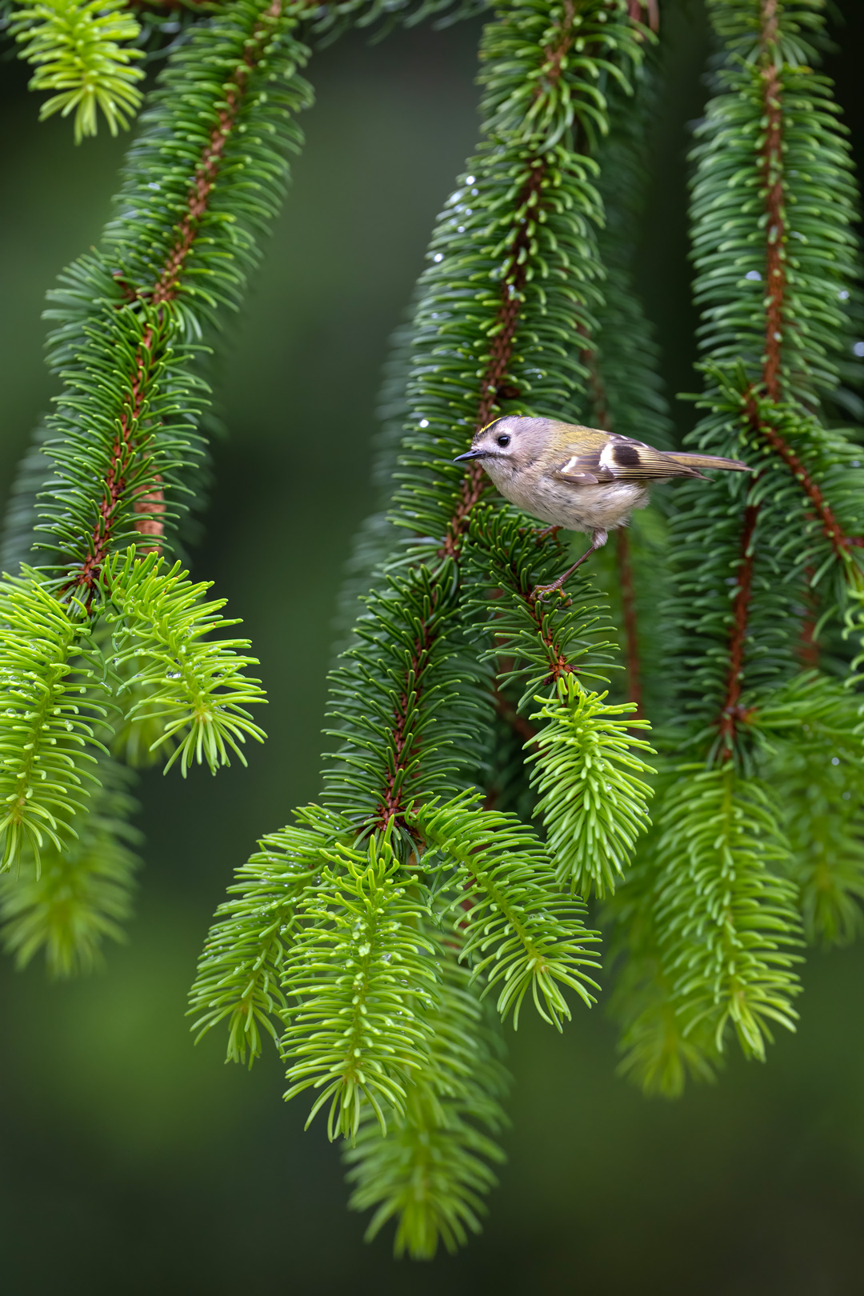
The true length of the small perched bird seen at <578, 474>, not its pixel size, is 88 mm.
